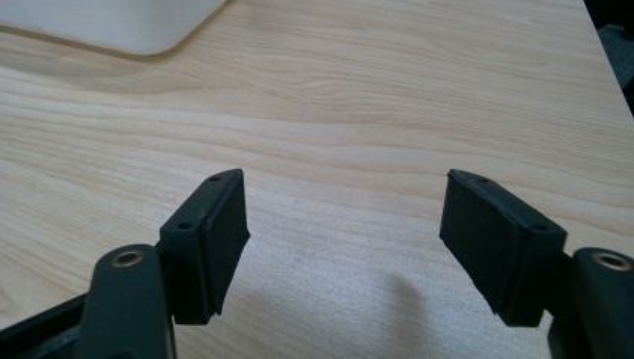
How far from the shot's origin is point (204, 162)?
0.492 feet

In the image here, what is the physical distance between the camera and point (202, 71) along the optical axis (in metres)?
0.19

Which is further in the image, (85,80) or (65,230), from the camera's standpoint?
(85,80)

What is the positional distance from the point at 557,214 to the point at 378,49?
0.14m

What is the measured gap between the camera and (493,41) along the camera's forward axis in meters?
0.23

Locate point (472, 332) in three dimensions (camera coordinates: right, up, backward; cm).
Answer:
(5.2, -5.1, -10.8)

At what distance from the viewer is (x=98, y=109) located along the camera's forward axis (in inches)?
6.68

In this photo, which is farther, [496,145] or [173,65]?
[173,65]

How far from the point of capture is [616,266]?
0.206 feet

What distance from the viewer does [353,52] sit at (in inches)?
8.31

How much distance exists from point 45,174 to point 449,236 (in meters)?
0.17

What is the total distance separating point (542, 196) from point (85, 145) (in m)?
0.21

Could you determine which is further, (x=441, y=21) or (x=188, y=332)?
(x=441, y=21)

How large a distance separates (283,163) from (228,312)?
6.8cm

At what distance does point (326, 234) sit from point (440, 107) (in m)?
0.10

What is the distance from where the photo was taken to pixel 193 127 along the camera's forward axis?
0.16 m

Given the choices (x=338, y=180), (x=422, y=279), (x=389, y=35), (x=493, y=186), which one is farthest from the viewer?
(x=389, y=35)

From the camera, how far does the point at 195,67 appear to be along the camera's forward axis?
7.71 inches

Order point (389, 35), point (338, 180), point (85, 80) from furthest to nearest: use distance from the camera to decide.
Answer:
point (389, 35) → point (85, 80) → point (338, 180)

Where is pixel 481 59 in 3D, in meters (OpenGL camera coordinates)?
(0.106, 0.078, -0.211)

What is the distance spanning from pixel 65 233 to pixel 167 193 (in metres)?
0.04

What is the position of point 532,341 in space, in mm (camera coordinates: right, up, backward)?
(71, -53, -107)

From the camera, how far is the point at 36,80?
182 millimetres
